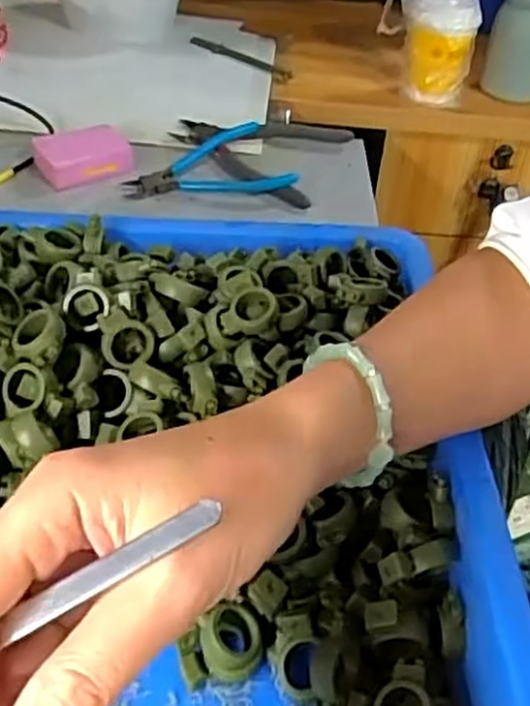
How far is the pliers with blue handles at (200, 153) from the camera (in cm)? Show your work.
Opposite edges: (123, 184), (298, 178)
Actual size ≈ 16.5 cm
Apparent size = √((298 − 123)² + (184 − 178)²) = 175 px
Focal length ≈ 740 px
Depth = focal length × actual size ÷ apparent size = 740 × 16.5 ÷ 175 = 69.8 cm
